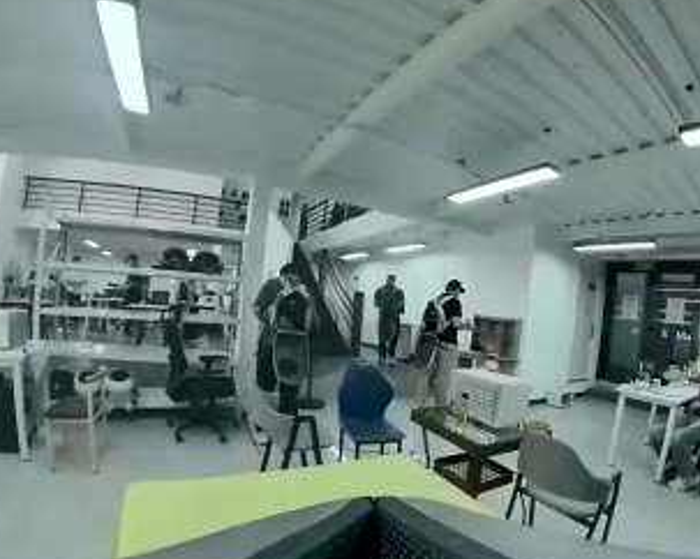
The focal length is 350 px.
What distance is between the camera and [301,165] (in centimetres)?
494.6

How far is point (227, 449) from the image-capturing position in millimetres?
3100

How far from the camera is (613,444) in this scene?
3.089 meters

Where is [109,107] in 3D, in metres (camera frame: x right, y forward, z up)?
(-2.633, 3.377, 1.952)

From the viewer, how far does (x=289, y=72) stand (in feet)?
9.621

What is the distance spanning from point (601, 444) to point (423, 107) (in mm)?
4811

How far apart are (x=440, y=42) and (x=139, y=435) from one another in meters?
4.358

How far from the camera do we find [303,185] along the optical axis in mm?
5176

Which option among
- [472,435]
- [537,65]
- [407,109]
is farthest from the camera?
[407,109]

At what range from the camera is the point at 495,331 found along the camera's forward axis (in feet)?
20.547

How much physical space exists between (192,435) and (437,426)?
8.675 ft

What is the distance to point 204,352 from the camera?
400.2 cm

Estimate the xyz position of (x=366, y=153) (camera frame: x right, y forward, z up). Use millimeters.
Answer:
(199, 4540, 1651)

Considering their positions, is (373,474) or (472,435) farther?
(472,435)

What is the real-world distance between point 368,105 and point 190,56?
160.5 cm

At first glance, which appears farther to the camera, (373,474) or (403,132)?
(403,132)

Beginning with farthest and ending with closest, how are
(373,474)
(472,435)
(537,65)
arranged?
(537,65)
(472,435)
(373,474)

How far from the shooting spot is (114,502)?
6.407ft

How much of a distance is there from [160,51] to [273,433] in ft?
10.322

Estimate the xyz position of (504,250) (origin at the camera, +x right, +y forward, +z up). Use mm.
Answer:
(2947, 6405, 604)

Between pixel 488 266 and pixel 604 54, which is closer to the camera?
pixel 604 54

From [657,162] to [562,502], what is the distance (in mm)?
3773

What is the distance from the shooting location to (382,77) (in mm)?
2901
